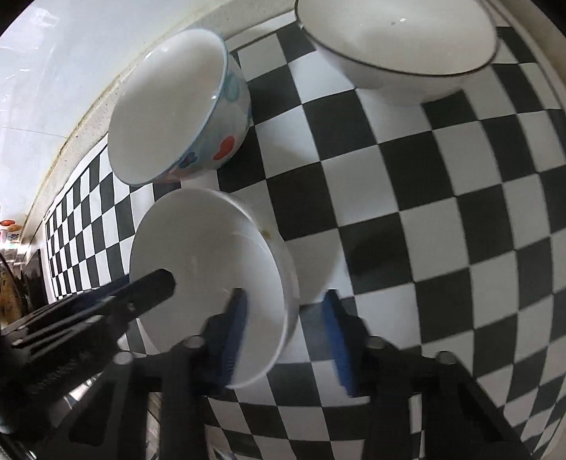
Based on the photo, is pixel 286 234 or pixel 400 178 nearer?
pixel 400 178

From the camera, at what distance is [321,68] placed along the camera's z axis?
0.144 m

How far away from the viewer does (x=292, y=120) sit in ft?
0.498

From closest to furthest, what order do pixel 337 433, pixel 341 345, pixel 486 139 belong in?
pixel 341 345
pixel 486 139
pixel 337 433

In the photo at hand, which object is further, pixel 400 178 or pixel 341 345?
pixel 400 178

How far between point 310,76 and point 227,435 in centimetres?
32.4

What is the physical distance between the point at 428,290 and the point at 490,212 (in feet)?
0.204

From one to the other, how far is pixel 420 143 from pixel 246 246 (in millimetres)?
130

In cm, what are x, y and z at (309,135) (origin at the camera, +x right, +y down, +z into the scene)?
(1.7, -6.0, 14.8)

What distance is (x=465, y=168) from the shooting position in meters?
0.113

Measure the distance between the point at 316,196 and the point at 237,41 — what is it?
0.160 metres

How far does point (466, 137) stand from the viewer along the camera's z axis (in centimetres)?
11.1

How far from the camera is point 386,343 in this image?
78 mm

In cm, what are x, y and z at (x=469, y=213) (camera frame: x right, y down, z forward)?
(10.9, -1.0, 11.3)

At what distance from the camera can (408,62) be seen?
0.121m

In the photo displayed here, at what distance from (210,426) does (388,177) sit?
0.902 feet

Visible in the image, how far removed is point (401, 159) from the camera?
128 millimetres

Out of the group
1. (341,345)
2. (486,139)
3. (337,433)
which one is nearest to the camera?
(341,345)

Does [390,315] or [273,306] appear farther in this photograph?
[273,306]

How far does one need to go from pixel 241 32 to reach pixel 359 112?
138mm

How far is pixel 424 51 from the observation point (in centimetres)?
11.6

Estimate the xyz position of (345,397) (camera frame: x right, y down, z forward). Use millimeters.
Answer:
(44, 117, 139)

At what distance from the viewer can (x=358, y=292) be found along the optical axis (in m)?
0.138
